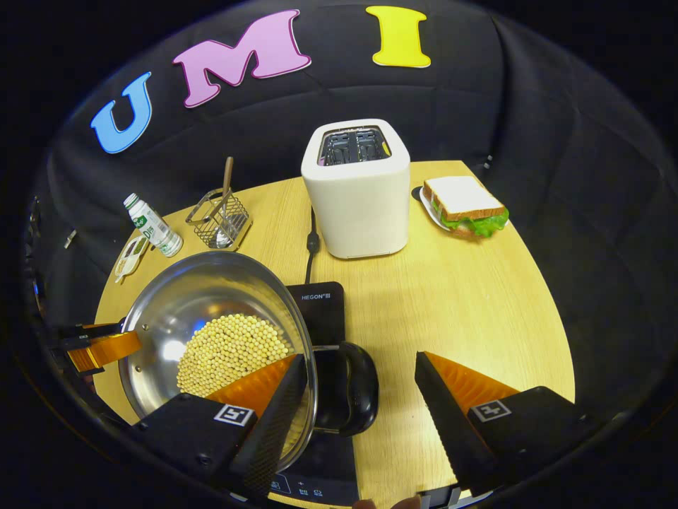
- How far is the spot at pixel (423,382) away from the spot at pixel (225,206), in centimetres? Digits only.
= 42.1
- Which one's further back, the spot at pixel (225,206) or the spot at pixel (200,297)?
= spot at pixel (225,206)
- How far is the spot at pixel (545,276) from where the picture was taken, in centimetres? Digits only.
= 53.1
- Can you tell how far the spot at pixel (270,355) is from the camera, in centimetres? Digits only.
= 19.4
